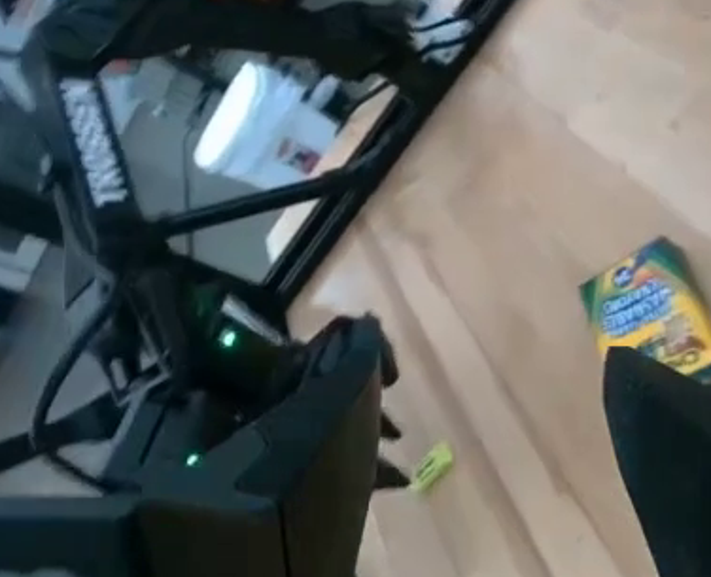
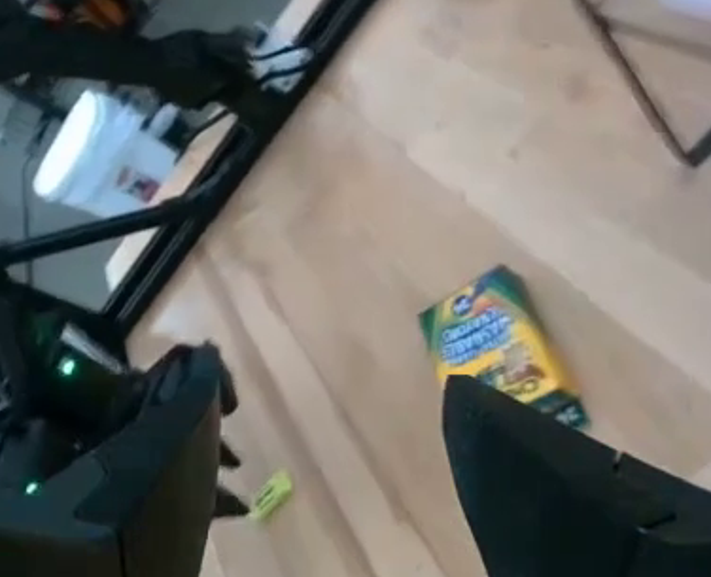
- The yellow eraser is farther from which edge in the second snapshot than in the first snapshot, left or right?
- Right
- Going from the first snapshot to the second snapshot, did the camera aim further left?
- No
